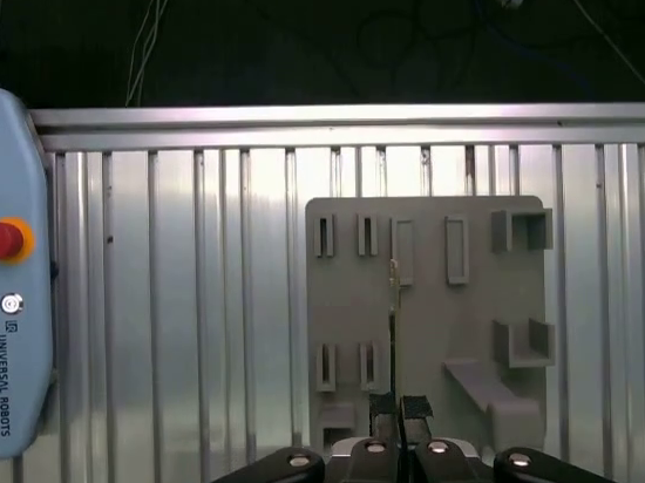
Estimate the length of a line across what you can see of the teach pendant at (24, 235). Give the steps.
Real size ≈ 27.7 cm
Edges: (24, 108), (24, 451)
Apparent size = 451 - 108 = 343 px
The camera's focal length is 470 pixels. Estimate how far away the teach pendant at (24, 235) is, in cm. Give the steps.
Depth = focal length × real size / apparent size = 470 × 27.7 / 343 = 38.0 cm
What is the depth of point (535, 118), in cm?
41.7
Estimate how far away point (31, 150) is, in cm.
36.9
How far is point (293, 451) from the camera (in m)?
0.109
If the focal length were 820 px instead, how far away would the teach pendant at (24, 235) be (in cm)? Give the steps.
Depth = focal length × real size / apparent size = 820 × 27.7 / 343 = 66.2 cm
